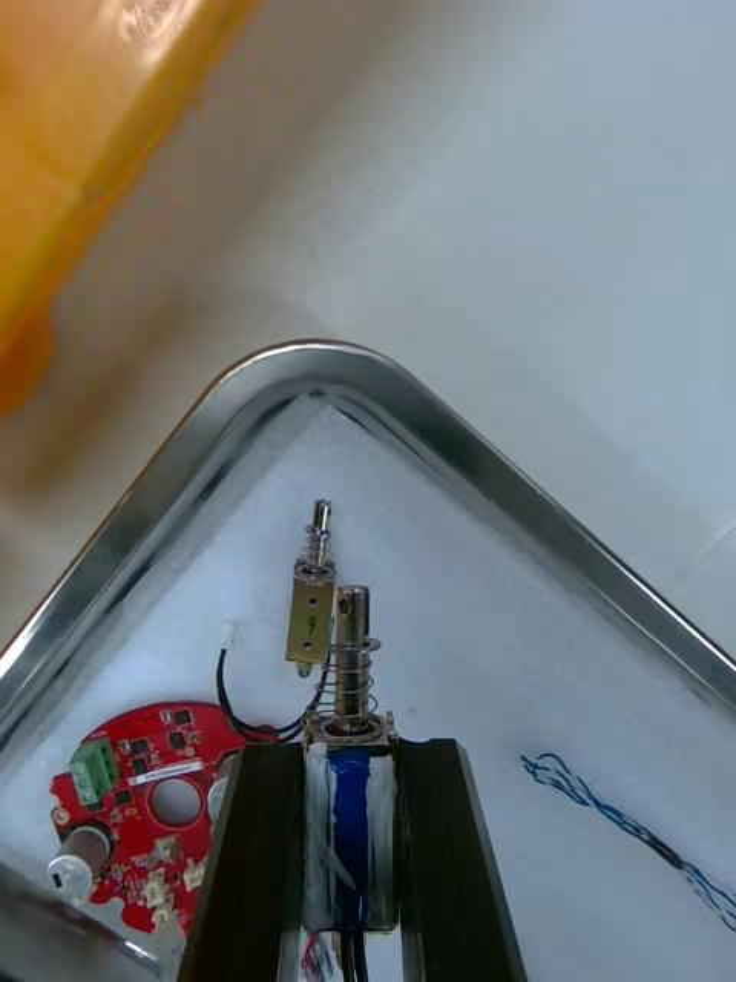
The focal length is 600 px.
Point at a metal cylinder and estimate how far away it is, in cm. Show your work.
Pixel: (75, 870)
Edge pixels: (58, 852), (99, 872)
Size in pixels = √((99 − 58)² + (872 − 852)²) = 46 px
Actual size ≈ 1.6 cm
Distance from the camera = focal length × actual size / size in pixels = 600 × 1.6 / 46 = 20.9 cm
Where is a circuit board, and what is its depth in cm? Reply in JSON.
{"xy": [154, 864], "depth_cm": 21.5}
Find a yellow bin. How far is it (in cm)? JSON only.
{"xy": [77, 103], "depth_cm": 10.9}
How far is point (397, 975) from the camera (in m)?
0.248
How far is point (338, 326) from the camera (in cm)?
18.7
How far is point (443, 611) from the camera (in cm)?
20.8
